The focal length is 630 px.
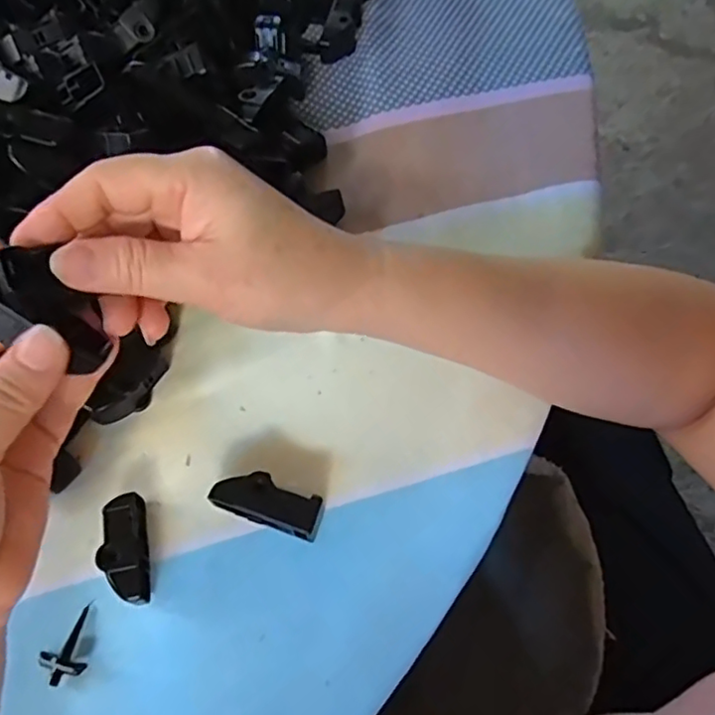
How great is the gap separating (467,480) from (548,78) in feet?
0.914

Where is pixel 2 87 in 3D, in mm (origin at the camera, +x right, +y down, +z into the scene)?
(-170, -129, 301)

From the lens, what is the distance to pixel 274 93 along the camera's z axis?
1.193 ft

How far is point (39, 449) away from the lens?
0.239 m

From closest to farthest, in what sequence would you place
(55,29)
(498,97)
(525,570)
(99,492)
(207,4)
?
(99,492)
(55,29)
(207,4)
(498,97)
(525,570)

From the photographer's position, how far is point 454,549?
288 mm

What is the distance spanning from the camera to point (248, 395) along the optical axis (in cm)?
31.4

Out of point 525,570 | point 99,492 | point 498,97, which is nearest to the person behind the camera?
point 99,492

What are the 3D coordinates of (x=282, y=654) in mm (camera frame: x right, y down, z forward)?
(-32, 127, 267)

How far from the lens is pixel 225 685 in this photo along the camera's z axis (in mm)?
261

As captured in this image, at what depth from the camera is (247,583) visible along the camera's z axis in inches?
10.97

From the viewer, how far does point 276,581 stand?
27.9cm

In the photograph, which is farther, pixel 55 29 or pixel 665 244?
pixel 665 244

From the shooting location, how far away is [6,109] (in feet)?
0.970

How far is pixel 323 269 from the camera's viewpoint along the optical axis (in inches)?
9.02

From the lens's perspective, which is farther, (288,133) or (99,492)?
(288,133)

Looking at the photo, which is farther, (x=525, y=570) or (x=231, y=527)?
(x=525, y=570)

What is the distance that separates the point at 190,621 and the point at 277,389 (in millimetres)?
112

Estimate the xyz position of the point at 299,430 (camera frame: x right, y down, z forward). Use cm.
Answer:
(-2.9, 3.6, 30.9)

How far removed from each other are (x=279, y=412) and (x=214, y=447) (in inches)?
1.39

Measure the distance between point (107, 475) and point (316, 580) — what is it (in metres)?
0.111

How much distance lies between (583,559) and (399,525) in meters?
0.234

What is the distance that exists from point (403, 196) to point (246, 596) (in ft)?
0.761
